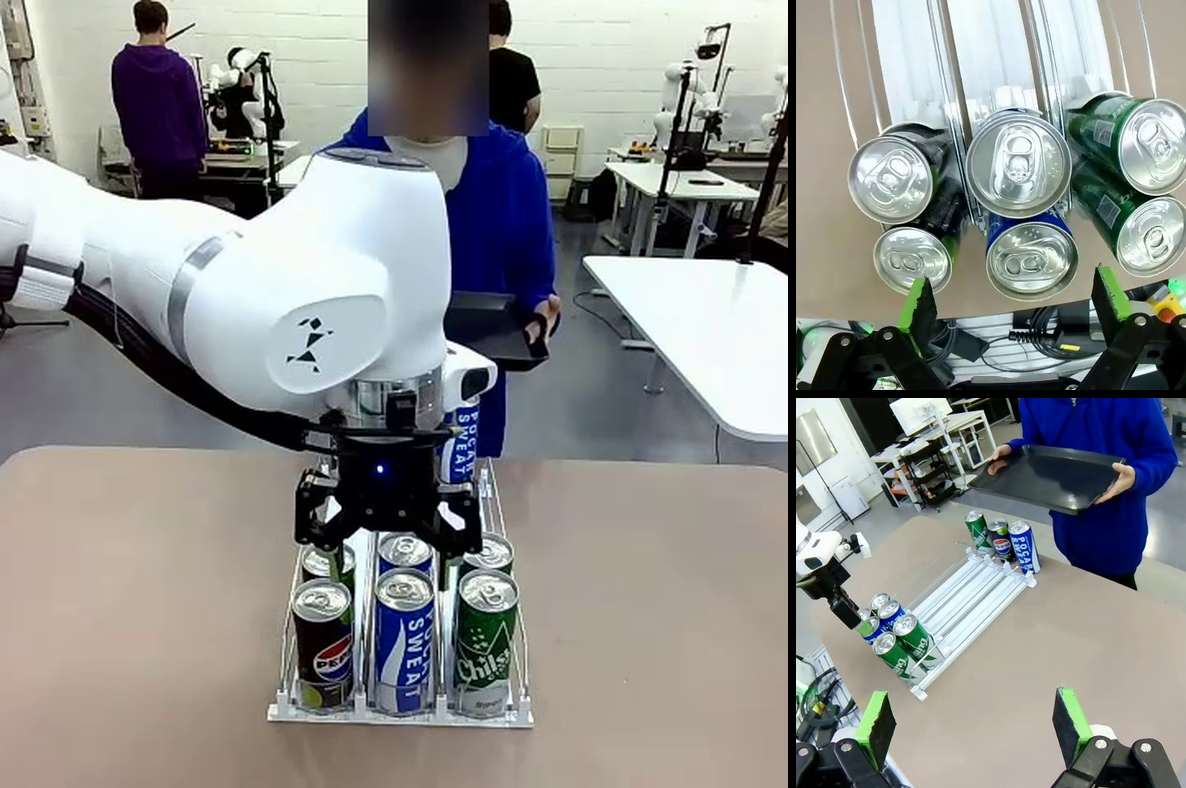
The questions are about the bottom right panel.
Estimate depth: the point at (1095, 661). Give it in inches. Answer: ~20.9 in
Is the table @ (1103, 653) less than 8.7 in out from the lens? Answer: no
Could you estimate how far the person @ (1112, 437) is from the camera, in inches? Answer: ~24.3 in
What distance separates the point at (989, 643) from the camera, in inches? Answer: ~25.0 in
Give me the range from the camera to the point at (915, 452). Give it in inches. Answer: ~109.6 in
